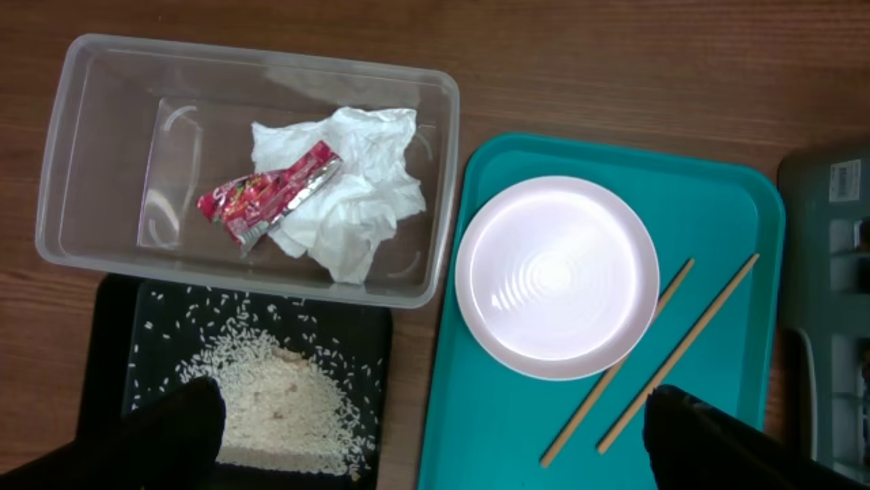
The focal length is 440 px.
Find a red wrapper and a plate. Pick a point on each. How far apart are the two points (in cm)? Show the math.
Red wrapper: pixel (254, 199), depth ≈ 40.4 cm
Plate: pixel (558, 263), depth ≈ 42.3 cm
Offset in the image plane ≈ 28.9 cm
Depth offset = 42.3 - 40.4 = 1.9 cm
Distance = √(offset in the image plane² + depth offset²) = √(28.9² + 1.9²) = 29.0 cm
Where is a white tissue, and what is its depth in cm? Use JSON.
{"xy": [340, 225], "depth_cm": 41.2}
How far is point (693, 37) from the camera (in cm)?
44.1
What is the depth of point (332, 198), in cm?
41.3
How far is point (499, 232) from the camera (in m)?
0.422
